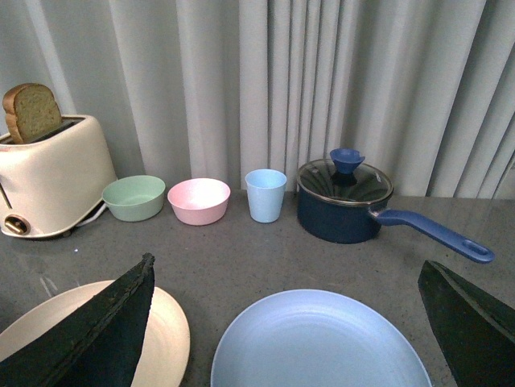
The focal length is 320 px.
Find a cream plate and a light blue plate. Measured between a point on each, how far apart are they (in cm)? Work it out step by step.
Cream plate: at (164, 330), depth ≈ 37.5 cm
Light blue plate: at (322, 343), depth ≈ 37.8 cm
Offset in the image plane ≈ 18.7 cm
Depth offset = 37.8 − 37.5 = 0.3 cm
Total distance = √(offset in the image plane² + depth offset²) = √(18.7² + 0.3²) = 18.7 cm
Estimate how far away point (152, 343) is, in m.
0.37
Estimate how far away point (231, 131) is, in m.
0.66
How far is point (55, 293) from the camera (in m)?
0.45
